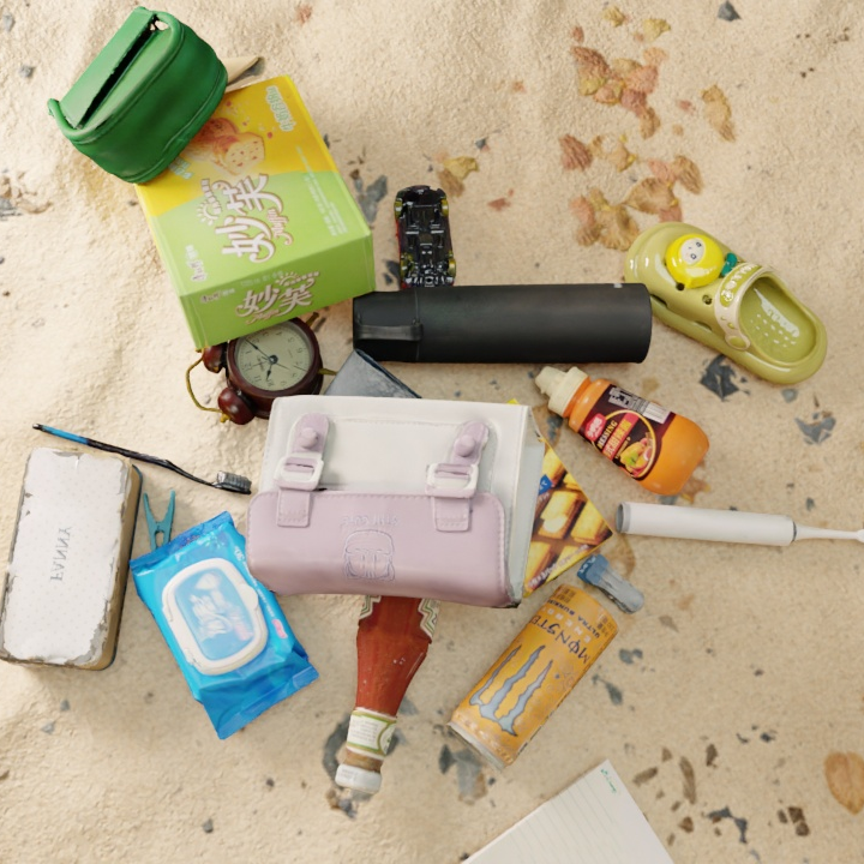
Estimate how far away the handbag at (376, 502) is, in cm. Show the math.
Opposite edges: (250, 502), (536, 502)
Actual size ≈ 21.0 cm
Apparent size = 536 - 250 = 286 px
Focal length ≈ 1100 px
Depth = focal length · actual size / apparent size = 1100 · 21.0 / 286 = 80.8 cm
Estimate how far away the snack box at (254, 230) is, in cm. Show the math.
Opposite edges: (230, 90), (318, 310)
Actual size ≈ 19.5 cm
Apparent size = √((318 - 230)² + (310 - 90)²) = 237 px
Depth = focal length · actual size / apparent size = 1100 · 19.5 / 237 = 90.5 cm
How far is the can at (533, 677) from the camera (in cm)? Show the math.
Opposite edges: (598, 602), (473, 748)
Actual size ≈ 14.8 cm
Apparent size = √((598 - 473)² + (748 - 602)²) = 192 px
Depth = focal length · actual size / apparent size = 1100 · 14.8 / 192 = 84.8 cm
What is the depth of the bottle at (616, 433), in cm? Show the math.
Opposite edges: (542, 368), (693, 472)
Actual size ≈ 15.1 cm
Apparent size = √((693 - 542)² + (472 - 368)²) = 183 px
Depth = focal length · actual size / apparent size = 1100 · 15.1 / 183 = 90.8 cm
